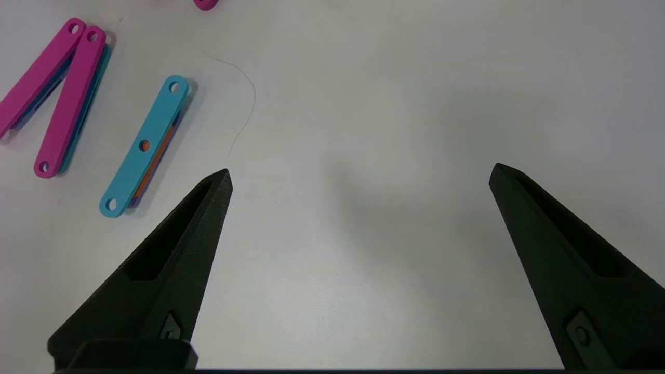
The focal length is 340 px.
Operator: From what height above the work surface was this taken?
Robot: The camera is at 24 centimeters.
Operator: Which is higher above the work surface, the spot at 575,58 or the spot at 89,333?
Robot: It's the spot at 89,333.
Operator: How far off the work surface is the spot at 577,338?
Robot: It's 15 centimeters up.
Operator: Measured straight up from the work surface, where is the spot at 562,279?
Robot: It's 14 centimeters up.
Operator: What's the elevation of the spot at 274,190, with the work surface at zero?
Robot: It's 0 centimeters up.
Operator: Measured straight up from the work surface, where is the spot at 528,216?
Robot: Its height is 13 centimeters.
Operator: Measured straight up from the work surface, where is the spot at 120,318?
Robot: Its height is 17 centimeters.
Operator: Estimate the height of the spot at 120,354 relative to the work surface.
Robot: It's 18 centimeters up.
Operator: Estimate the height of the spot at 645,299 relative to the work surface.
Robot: Its height is 16 centimeters.
